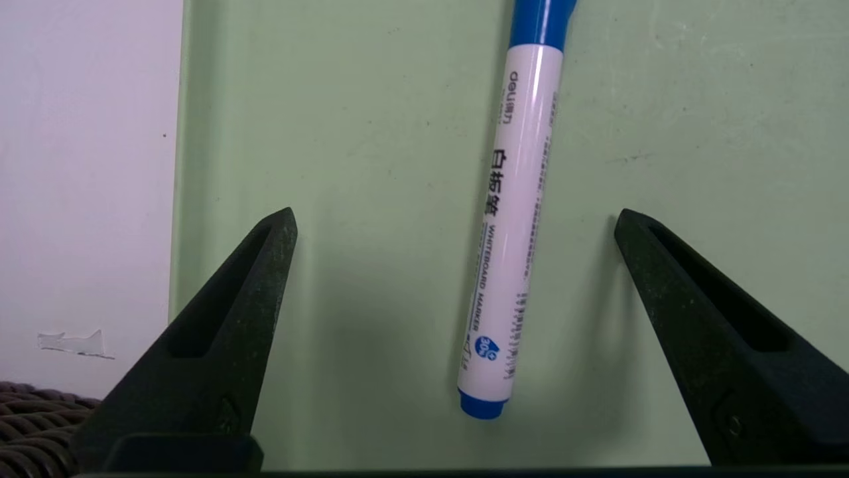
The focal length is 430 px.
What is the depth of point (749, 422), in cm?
7.1
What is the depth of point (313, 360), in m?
0.142
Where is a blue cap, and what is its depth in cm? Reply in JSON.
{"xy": [540, 23], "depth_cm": 11.0}
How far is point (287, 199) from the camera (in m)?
0.140
